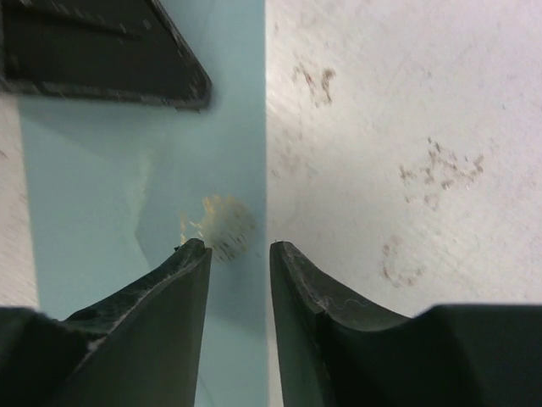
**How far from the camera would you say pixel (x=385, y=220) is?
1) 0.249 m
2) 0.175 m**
2

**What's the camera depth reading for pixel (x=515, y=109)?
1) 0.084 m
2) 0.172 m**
2

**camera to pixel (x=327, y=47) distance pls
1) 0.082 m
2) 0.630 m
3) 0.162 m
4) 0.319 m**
3

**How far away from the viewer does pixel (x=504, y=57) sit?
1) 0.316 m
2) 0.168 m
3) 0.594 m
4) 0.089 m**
2

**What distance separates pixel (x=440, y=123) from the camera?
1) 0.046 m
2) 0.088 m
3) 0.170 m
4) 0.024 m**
3

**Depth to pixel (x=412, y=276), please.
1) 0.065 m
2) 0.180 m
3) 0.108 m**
2

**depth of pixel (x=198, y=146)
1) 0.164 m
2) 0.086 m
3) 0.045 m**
1

